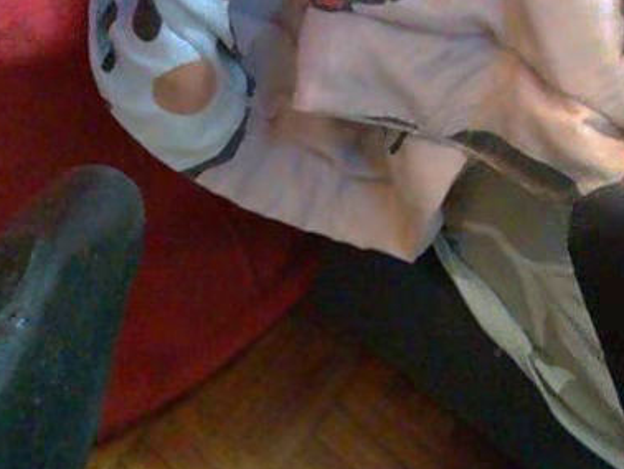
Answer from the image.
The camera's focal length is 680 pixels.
between the spot at (106, 27) and the spot at (42, 215) which is further from camera
(A) the spot at (42, 215)
(B) the spot at (106, 27)
B

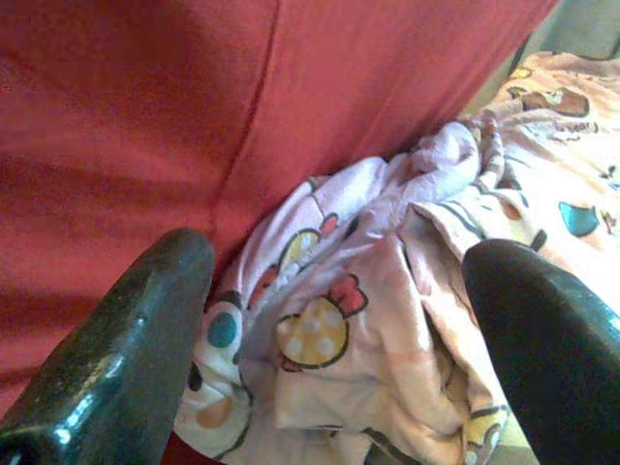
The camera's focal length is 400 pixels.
between the spot at (418, 63) and the spot at (194, 447) which is further from camera
(A) the spot at (194, 447)
(B) the spot at (418, 63)
B

